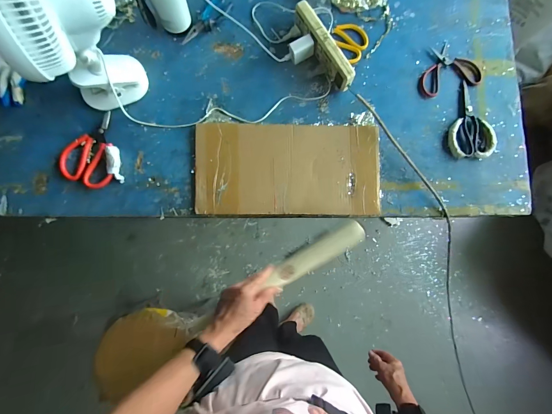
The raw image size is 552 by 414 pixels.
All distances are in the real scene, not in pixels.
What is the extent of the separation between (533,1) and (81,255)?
2443 millimetres

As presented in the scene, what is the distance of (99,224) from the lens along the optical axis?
1.346m

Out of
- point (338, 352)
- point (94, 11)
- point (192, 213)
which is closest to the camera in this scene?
point (94, 11)

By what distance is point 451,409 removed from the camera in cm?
118.3

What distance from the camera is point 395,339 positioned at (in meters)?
1.288

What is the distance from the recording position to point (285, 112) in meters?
0.684

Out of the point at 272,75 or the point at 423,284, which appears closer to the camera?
the point at 272,75

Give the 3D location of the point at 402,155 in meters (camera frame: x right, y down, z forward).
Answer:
(0.296, -0.120, 0.658)

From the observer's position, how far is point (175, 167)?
65.8 cm

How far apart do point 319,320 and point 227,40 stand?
1122 mm

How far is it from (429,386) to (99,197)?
1497mm

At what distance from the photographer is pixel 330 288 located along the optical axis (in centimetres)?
130.2

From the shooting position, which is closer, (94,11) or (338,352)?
(94,11)

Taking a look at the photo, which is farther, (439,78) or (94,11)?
(439,78)

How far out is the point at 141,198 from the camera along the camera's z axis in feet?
2.136

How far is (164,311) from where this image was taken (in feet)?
2.801

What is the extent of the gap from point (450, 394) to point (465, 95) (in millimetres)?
1226

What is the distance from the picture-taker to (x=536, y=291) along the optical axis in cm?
139.6

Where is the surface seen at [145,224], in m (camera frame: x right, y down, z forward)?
(-0.607, 0.084, 1.341)

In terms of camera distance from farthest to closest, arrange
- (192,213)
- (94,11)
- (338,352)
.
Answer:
(338,352), (192,213), (94,11)

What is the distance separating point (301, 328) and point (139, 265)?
2.585ft

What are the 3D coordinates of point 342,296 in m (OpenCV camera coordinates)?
(0.311, 0.417, 1.303)

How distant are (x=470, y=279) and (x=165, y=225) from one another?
1.478 meters
